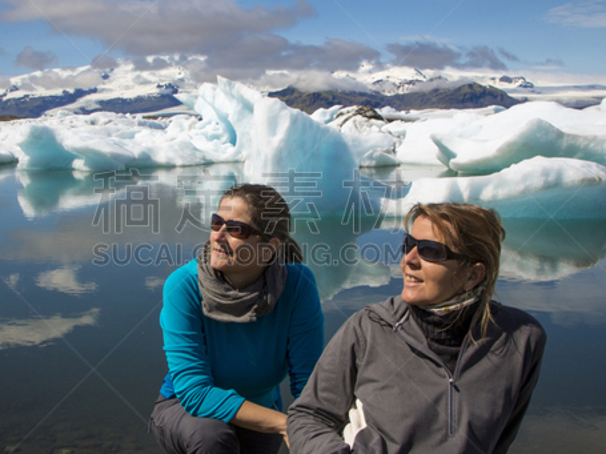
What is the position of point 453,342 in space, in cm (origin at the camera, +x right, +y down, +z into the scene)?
(33, 25, 134)

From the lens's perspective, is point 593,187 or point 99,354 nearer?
point 99,354

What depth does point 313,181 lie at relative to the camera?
8.47 m

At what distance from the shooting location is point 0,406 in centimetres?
265

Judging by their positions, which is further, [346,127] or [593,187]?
[346,127]

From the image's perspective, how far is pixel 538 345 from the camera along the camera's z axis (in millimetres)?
1326

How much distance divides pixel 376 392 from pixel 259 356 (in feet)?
1.67

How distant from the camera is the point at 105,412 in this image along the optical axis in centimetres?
264

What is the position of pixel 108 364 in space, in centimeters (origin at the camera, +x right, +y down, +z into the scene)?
(-105, 74, 313)

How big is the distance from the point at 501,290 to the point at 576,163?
14.5 ft

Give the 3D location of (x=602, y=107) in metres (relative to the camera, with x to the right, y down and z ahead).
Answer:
(10.17, -4.11, 21.25)

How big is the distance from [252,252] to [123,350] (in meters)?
1.96

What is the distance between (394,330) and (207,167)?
60.5ft

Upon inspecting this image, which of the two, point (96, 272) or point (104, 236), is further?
point (104, 236)

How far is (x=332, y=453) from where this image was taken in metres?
1.30

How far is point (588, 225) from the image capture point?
26.6ft

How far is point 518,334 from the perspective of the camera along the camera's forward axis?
1326 mm

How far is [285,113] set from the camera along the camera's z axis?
8.31 metres

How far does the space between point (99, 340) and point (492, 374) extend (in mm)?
2725

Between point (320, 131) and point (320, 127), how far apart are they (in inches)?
2.4

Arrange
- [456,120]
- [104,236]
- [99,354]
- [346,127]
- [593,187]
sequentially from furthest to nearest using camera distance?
1. [346,127]
2. [456,120]
3. [593,187]
4. [104,236]
5. [99,354]

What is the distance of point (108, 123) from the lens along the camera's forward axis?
116ft

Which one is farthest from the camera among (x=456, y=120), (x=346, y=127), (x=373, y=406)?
(x=346, y=127)
